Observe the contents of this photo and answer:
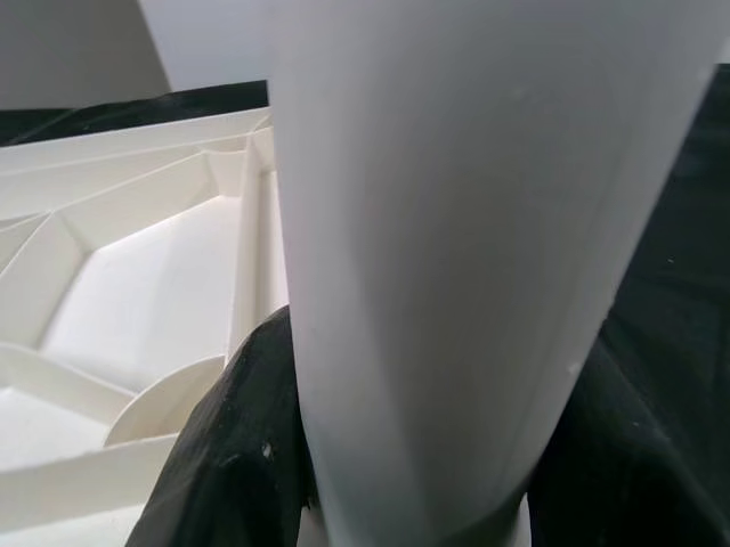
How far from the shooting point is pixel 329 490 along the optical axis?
2.49 inches

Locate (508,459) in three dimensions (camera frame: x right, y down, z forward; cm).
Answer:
(1.8, 2.4, 5.7)

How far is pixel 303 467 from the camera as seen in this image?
6.4 centimetres

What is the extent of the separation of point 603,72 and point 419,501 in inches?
2.06

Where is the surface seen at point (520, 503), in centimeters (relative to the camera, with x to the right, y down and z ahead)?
(2.1, 3.2, 6.4)

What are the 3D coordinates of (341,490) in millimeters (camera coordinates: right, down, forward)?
(-3, 30, 62)

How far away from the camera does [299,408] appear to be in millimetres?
62

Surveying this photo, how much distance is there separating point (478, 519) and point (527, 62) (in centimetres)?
5.5

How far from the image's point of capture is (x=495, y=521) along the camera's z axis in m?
0.061

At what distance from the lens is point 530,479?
62mm

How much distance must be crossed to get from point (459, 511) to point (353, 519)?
15 mm

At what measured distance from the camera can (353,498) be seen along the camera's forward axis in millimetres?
61

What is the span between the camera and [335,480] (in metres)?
0.062

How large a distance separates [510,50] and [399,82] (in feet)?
0.036

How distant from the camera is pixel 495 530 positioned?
0.063 metres

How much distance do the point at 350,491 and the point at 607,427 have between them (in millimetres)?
33

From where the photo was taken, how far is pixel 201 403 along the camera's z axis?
64 millimetres
